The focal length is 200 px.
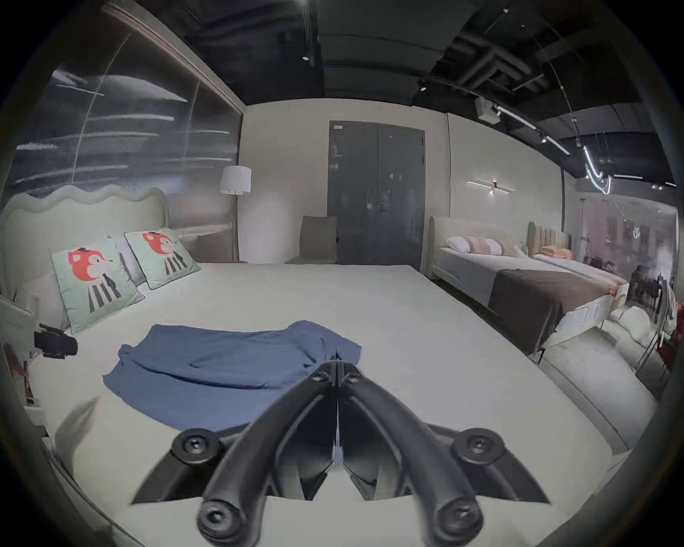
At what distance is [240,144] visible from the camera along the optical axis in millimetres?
2421

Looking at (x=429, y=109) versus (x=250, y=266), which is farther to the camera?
(x=429, y=109)

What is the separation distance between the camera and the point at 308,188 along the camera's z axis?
2664 mm

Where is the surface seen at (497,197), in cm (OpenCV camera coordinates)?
(273.0, -135.6, 270.4)

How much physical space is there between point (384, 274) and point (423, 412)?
912mm

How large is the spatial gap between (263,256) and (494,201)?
3.945 metres

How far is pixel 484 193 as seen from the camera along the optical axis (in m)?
2.691

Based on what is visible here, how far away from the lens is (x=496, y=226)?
8.768 feet

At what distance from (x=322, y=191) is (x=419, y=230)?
5.098ft

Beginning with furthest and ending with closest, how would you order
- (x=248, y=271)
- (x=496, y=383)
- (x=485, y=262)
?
(x=485, y=262) → (x=248, y=271) → (x=496, y=383)

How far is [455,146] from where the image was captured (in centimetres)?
249.7

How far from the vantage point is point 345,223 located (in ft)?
9.277

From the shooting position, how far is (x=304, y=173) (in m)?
2.608

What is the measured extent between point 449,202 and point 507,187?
1402mm

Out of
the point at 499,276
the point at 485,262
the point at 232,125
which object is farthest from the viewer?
the point at 232,125

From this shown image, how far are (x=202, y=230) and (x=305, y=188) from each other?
148.5 cm

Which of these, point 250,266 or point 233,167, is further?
point 233,167

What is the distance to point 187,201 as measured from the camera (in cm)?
158.0

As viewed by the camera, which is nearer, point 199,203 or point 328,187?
point 199,203

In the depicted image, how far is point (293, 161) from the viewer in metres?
2.549

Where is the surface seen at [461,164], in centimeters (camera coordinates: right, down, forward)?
(192.6, -176.9, 257.6)

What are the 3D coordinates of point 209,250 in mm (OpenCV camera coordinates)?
(-1591, -290, 2091)

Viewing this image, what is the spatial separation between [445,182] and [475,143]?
1.044m
